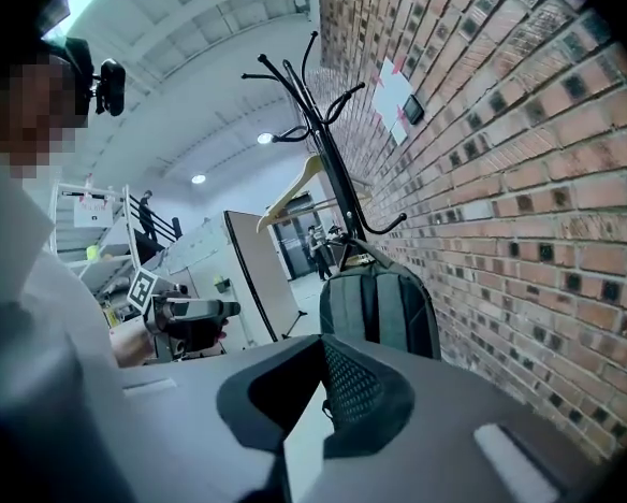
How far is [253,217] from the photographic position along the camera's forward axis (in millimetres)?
2442

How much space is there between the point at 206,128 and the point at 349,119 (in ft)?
15.59

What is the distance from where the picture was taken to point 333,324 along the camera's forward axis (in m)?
0.32

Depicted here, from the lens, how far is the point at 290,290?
2.75m

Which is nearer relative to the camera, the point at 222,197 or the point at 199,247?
the point at 199,247

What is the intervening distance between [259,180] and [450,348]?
19.668 feet

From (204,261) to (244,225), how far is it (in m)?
0.70

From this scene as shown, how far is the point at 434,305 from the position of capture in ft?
2.63

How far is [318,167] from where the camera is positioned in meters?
0.44

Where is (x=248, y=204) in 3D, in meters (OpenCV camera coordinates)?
(-2.181, -1.567, 5.208)

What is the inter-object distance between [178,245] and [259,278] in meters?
1.30

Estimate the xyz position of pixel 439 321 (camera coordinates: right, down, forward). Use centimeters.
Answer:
(75.4, 42.1, 76.5)

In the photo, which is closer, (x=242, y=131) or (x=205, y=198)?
(x=242, y=131)

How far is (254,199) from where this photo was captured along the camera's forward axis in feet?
17.06

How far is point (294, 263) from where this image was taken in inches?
219.10

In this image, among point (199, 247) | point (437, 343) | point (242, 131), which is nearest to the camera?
point (437, 343)

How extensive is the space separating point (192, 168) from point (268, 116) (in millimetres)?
3085

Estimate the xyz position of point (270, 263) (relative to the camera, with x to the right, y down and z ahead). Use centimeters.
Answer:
(-66.0, 18.5, 242.8)

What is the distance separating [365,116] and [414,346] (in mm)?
1158

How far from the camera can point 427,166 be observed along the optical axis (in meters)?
0.52

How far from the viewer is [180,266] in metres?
1.99

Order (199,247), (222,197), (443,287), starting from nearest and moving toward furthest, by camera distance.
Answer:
(443,287) < (199,247) < (222,197)

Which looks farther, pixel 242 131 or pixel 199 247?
pixel 242 131
